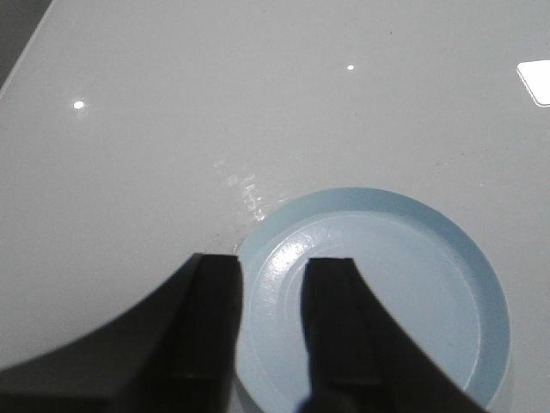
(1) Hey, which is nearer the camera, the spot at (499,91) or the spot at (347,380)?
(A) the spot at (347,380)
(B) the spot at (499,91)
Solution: (A) the spot at (347,380)
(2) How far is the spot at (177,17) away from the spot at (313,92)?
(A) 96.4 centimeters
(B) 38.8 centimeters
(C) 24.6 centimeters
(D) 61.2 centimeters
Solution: (C) 24.6 centimeters
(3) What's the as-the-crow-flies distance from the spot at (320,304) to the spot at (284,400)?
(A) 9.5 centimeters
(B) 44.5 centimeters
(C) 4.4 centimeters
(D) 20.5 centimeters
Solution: (D) 20.5 centimeters
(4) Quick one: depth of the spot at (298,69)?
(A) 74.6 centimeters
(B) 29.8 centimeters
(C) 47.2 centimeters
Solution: (C) 47.2 centimeters
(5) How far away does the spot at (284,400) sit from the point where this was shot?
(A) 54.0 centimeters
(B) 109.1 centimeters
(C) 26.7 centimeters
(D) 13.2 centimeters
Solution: (C) 26.7 centimeters
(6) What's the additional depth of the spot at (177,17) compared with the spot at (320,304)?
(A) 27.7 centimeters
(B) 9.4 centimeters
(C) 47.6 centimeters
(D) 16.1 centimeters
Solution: (C) 47.6 centimeters
